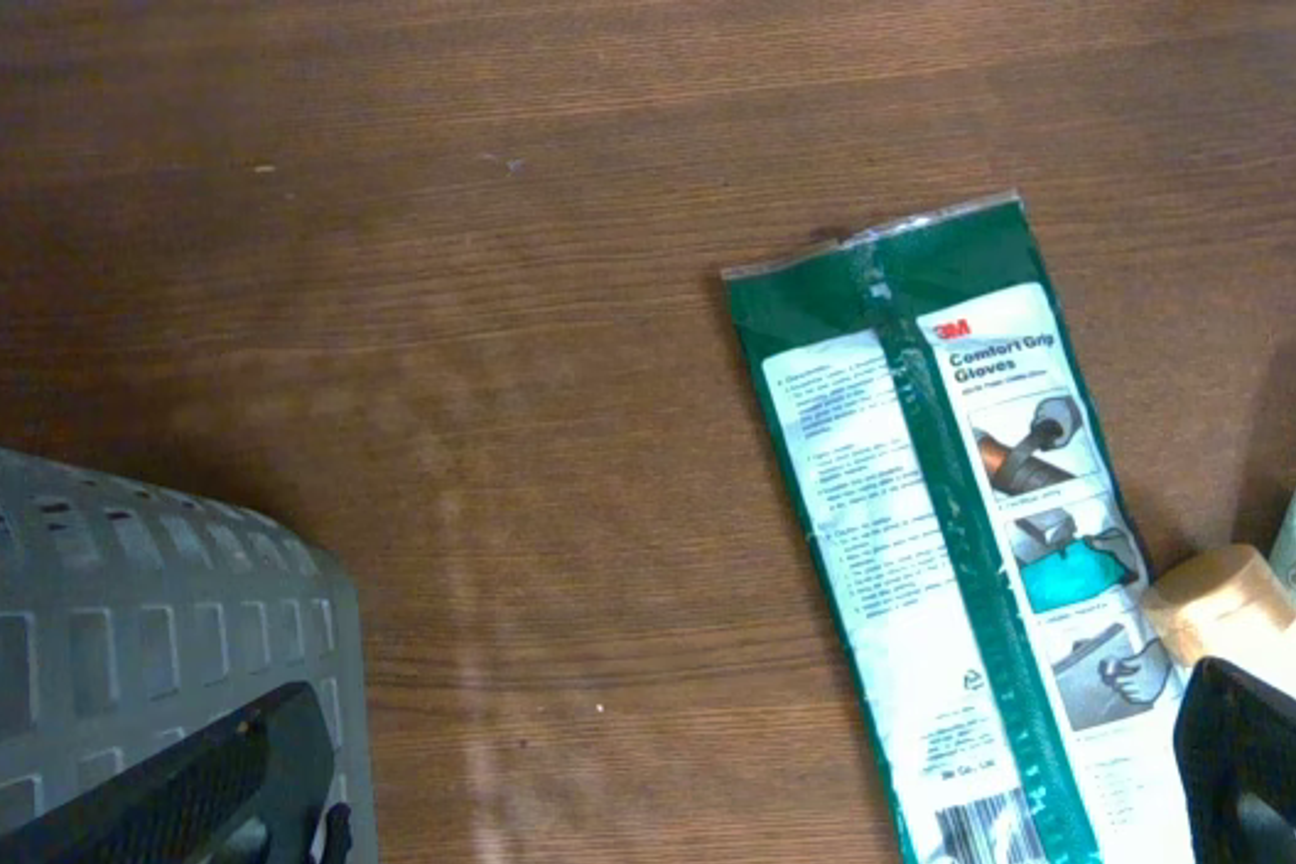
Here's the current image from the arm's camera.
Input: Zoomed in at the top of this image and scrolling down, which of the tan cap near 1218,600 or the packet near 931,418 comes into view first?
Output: the packet
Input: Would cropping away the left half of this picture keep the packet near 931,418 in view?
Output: yes
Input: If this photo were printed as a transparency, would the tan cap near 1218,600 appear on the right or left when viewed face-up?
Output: right
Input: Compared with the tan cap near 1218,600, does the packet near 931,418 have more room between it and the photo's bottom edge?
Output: yes
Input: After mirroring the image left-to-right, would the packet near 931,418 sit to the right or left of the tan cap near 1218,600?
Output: right
